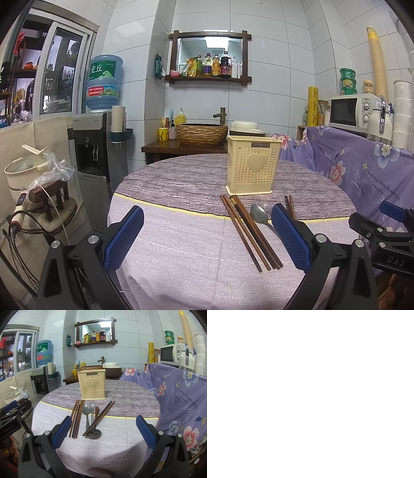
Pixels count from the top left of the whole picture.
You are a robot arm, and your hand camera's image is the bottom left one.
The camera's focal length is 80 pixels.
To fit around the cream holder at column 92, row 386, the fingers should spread 5.1in.
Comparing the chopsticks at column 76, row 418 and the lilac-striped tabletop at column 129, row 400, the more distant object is the lilac-striped tabletop.
